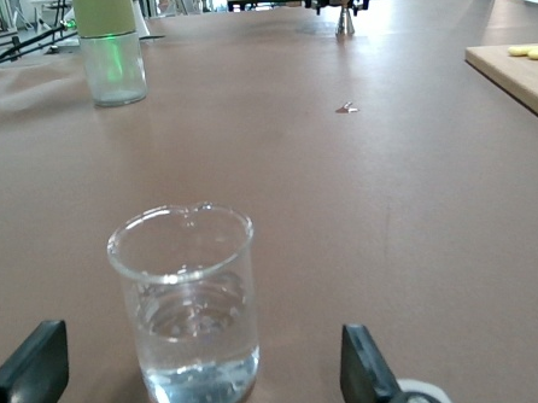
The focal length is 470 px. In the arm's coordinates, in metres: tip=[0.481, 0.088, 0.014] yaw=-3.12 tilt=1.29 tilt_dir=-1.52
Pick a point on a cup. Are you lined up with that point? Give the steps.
Cup: at (181, 257)
Where the gripper would land if lowered vertically: (208, 333)
Offset right in the image ≈ -0.010 m
Offset up in the image ≈ 0.028 m
Image right, in the arm's axes = (cos(yaw), sin(yaw)) = (cos(-3.12), sin(-3.12)) = (-1.000, -0.022)
Image up, in the arm's axes = (-sin(yaw), cos(yaw)) = (0.022, -1.000)
Move = offset right × image right + offset up × image up = -0.010 × (-1.000, -0.022) + 0.028 × (0.022, -1.000) = (0.011, -0.028) m
New position = tip + move = (0.481, 0.088) + (0.011, -0.028) = (0.492, 0.060) m
Distance to move = √(0.011² + (-0.028)²) = 0.030 m
Lined up (within 0.02 m)? 0.030 ≥ 0.02, so no
